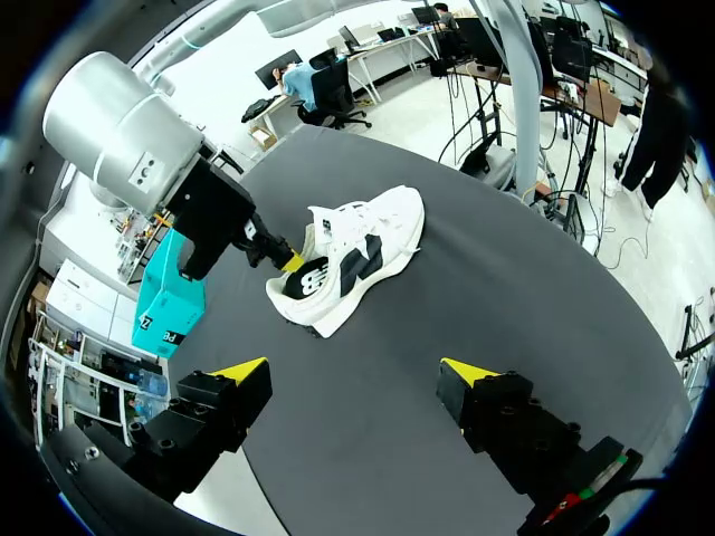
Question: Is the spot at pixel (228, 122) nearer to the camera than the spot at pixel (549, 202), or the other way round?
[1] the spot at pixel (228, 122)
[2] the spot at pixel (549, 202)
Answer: [2] the spot at pixel (549, 202)

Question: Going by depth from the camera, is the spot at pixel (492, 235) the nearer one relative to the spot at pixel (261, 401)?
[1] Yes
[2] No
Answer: [2] No

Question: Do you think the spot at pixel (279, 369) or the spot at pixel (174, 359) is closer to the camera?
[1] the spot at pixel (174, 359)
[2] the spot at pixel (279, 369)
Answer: [2] the spot at pixel (279, 369)

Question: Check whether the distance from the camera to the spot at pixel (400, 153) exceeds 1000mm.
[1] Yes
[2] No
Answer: [2] No

